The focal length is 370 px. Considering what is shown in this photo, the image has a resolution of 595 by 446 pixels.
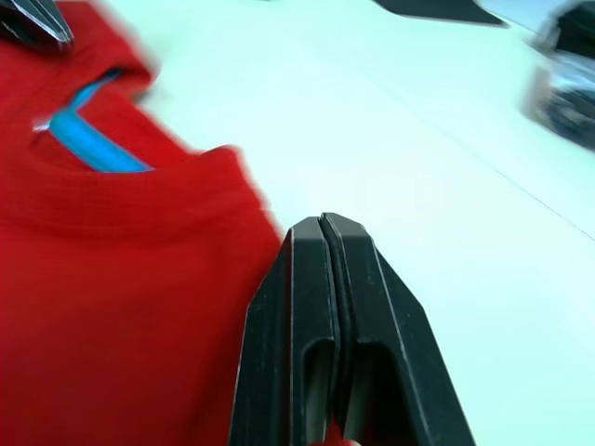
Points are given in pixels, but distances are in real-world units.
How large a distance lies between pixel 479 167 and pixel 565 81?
0.154m

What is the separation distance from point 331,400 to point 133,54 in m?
0.186

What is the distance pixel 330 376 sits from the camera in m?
0.060

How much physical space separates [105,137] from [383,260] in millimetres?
123

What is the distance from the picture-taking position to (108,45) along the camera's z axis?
0.580 feet

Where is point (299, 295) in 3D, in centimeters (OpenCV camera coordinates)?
(0.0, 1.3, 6.3)

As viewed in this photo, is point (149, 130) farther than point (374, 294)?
Yes

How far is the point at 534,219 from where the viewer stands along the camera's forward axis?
197mm

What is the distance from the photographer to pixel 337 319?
61 mm

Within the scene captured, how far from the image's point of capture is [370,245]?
0.239ft

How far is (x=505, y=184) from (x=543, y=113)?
137mm

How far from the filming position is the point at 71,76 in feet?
0.530

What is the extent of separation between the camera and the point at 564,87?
295 millimetres

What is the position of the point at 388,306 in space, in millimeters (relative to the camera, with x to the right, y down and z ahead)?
(15, 14, 61)

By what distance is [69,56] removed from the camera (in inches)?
6.60

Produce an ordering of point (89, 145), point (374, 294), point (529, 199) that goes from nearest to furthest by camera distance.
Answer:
1. point (374, 294)
2. point (89, 145)
3. point (529, 199)

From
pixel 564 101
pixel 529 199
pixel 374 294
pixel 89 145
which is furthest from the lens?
pixel 564 101

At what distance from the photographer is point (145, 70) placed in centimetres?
18.9

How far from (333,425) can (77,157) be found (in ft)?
0.414

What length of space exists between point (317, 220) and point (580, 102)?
31.6 cm

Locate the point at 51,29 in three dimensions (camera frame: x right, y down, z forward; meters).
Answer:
(-0.110, -0.085, 0.160)

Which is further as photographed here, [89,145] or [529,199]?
[529,199]

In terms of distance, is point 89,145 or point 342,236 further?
point 89,145
